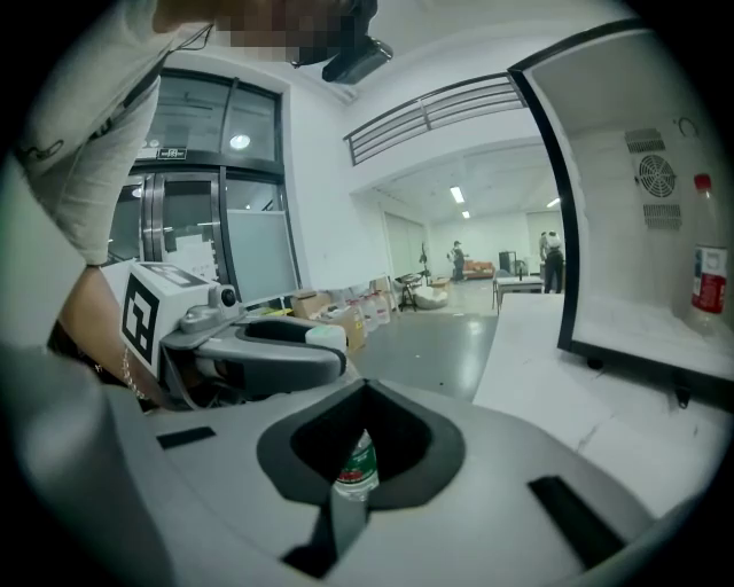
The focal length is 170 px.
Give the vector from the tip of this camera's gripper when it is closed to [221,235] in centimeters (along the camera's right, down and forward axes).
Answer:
(-193.7, -84.6, 170.3)

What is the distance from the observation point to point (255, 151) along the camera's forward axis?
2103mm

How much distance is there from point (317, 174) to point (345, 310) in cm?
257.1

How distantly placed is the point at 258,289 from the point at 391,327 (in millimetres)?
2159

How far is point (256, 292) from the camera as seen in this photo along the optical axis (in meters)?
2.267

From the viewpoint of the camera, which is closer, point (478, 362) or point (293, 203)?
point (478, 362)

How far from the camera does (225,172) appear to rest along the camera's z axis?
1701 mm

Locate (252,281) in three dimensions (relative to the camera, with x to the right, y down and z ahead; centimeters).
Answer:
(-168.5, -20.5, 222.8)

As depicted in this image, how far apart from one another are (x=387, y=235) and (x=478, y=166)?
273.2cm

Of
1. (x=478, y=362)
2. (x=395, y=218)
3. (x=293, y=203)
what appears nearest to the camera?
(x=478, y=362)

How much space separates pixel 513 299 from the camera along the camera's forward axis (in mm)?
549

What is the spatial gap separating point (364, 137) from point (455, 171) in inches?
83.47

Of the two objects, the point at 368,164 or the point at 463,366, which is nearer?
the point at 463,366

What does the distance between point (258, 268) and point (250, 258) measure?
0.192 metres

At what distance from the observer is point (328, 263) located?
300.8 centimetres

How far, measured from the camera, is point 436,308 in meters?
4.429

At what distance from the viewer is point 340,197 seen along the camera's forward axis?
3199 millimetres

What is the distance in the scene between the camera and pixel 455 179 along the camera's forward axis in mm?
3359

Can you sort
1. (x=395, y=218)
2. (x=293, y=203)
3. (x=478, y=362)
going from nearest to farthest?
(x=478, y=362)
(x=293, y=203)
(x=395, y=218)

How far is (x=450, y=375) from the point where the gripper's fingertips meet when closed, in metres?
1.583

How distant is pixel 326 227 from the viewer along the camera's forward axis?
2957mm

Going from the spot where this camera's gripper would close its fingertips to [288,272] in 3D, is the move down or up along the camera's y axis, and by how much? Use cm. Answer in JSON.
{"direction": "up", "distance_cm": 43.9}

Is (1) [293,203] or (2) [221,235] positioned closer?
(2) [221,235]

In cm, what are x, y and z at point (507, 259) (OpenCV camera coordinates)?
(597.1, -155.9, 626.3)

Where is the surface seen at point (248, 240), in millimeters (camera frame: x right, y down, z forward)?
(-1759, -807, 2156)

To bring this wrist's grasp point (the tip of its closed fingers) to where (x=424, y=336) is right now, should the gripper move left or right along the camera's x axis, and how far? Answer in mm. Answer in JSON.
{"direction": "right", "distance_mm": 759}

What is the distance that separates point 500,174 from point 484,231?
3.983m
